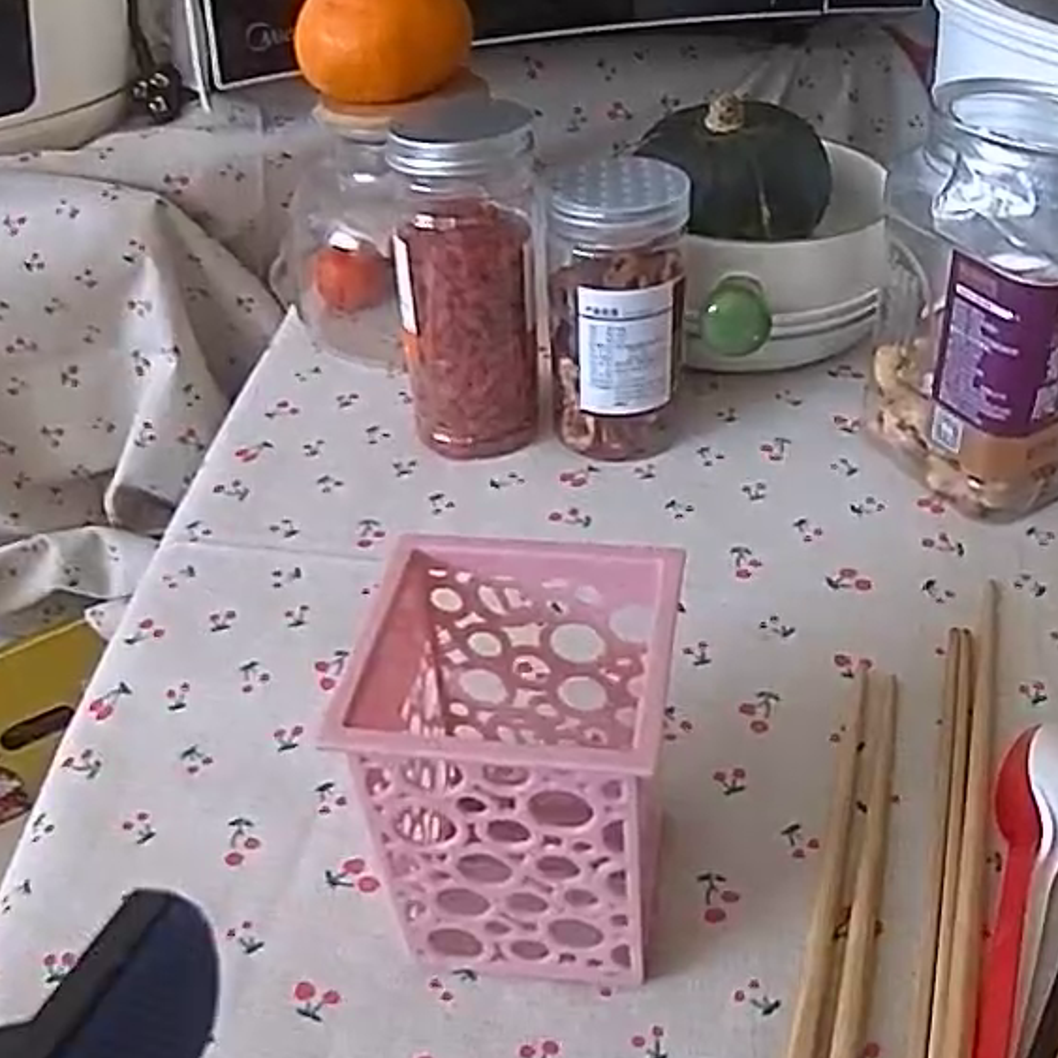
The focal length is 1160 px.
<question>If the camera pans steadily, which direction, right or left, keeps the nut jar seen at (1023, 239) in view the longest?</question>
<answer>right</answer>
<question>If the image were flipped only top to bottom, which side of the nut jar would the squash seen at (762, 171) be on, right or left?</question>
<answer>left</answer>
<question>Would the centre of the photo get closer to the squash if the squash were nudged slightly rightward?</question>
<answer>no</answer>
